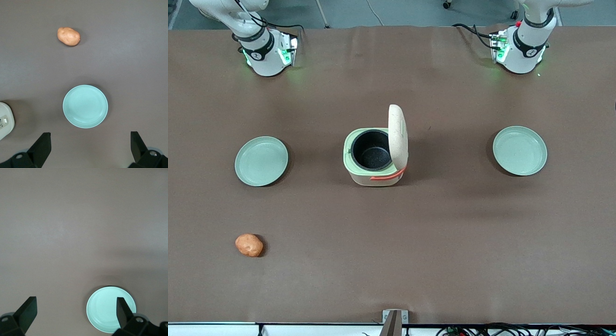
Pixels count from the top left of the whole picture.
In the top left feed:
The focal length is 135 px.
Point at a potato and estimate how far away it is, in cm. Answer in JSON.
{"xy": [68, 36], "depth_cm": 53.0}
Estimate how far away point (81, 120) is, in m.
0.620
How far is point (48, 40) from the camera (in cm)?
58.2
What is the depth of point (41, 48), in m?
0.587
